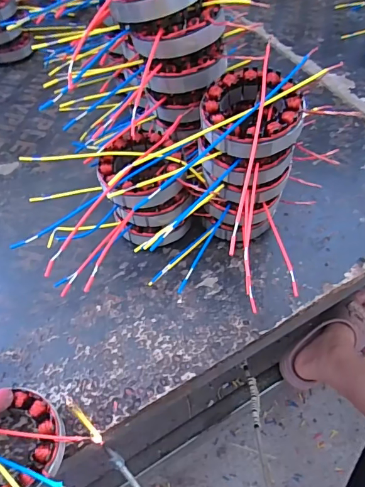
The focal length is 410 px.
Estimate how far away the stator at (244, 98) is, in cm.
34.6
